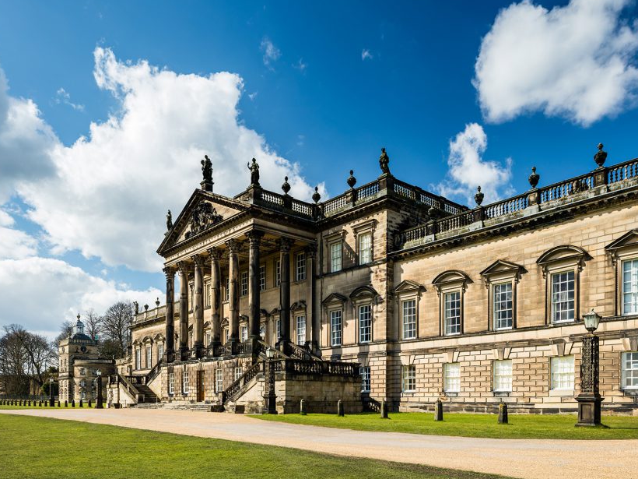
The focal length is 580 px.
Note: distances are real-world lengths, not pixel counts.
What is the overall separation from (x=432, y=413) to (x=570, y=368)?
7999mm

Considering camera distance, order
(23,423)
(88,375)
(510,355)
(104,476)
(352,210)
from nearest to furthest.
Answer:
(104,476), (23,423), (510,355), (352,210), (88,375)

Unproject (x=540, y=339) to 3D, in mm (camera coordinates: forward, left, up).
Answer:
(28832, -10943, -4969)

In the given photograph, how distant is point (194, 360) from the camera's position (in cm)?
4265

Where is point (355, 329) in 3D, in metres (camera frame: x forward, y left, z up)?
(38.65, -2.40, -5.96)

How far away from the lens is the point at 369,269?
38238 millimetres

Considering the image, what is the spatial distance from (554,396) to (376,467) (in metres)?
19.9

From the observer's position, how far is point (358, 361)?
125ft

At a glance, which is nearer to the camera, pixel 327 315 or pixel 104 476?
pixel 104 476

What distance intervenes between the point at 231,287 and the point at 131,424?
17916mm

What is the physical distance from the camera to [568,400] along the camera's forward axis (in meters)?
27.1

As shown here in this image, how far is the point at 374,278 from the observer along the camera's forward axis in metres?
37.9

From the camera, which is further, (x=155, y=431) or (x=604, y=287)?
(x=604, y=287)

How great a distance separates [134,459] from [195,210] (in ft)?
116

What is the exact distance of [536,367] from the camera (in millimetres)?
28814

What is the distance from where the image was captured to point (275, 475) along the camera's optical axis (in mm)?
10032

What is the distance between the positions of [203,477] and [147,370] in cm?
6256

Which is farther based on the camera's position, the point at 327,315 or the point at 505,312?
the point at 327,315

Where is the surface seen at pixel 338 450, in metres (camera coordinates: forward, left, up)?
(13.91, -0.45, -5.06)

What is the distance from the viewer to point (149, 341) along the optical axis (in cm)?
6946

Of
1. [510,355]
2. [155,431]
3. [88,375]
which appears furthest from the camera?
[88,375]

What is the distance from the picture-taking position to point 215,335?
42248 millimetres

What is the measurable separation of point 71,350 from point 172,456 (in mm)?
72387
